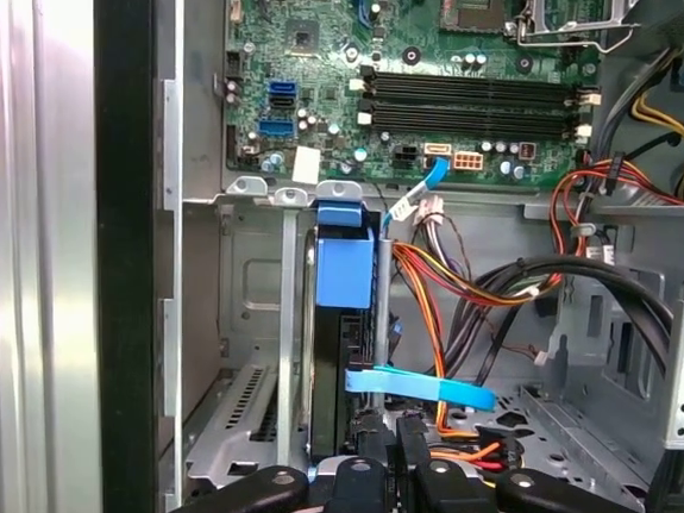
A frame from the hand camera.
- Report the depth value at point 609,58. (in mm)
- ~326 mm
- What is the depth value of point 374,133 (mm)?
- ~319 mm
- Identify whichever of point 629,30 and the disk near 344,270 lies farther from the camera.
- point 629,30
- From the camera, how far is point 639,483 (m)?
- ~0.233 m
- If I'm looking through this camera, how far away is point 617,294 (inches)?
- ~9.7 in
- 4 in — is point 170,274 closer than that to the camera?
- no
